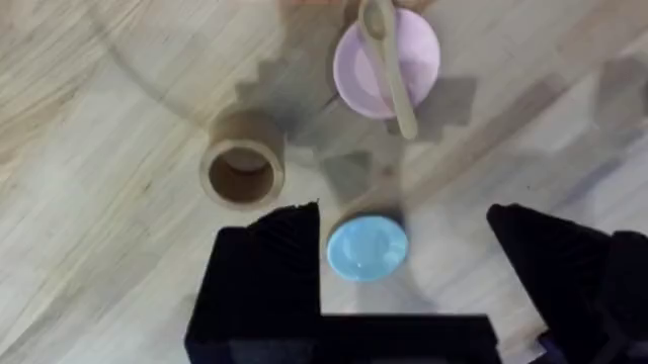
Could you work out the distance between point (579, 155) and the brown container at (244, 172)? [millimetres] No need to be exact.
~303 millimeters
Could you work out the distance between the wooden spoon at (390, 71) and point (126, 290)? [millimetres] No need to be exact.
~321 millimeters
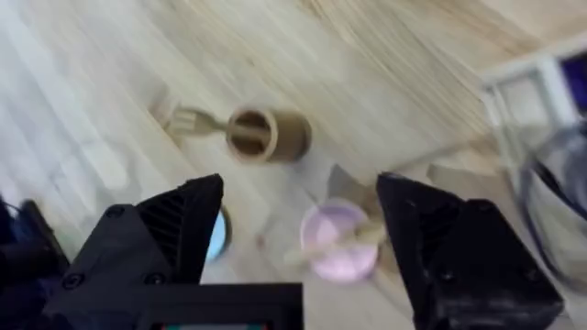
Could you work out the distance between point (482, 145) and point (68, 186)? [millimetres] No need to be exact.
~570 millimeters
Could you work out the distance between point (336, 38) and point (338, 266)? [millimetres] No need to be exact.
~225 millimeters
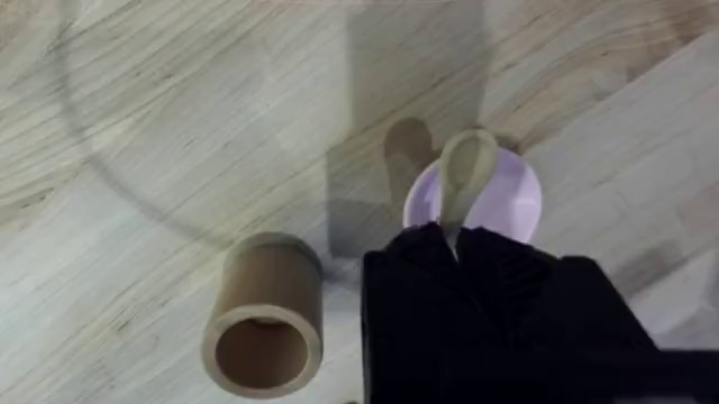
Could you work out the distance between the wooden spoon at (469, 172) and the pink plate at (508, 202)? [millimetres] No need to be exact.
~64 millimeters
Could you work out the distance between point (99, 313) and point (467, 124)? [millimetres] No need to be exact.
~241 millimeters
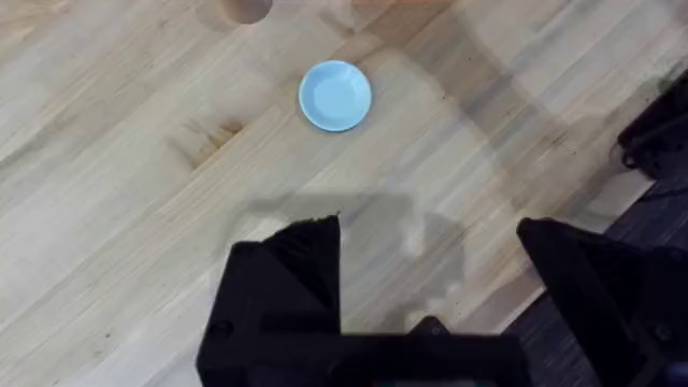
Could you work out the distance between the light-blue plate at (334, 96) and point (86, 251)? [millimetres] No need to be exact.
~311 millimeters
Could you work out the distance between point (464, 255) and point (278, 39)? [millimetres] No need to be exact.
~320 millimeters
